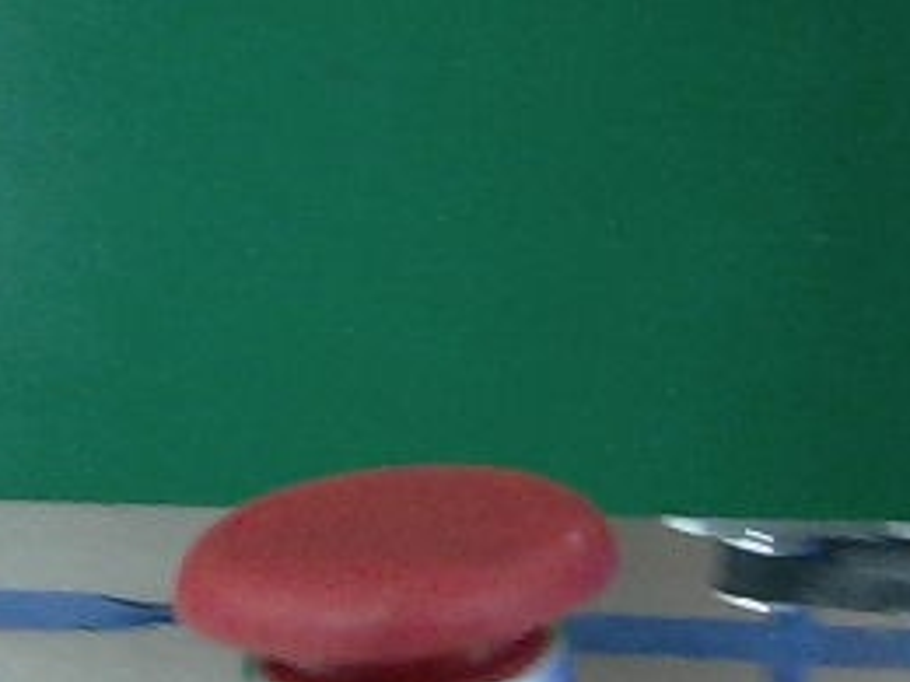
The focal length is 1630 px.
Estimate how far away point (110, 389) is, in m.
0.312
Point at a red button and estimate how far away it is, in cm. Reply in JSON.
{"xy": [390, 582], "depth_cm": 14.7}
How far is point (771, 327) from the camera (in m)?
0.300
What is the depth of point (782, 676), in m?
0.383
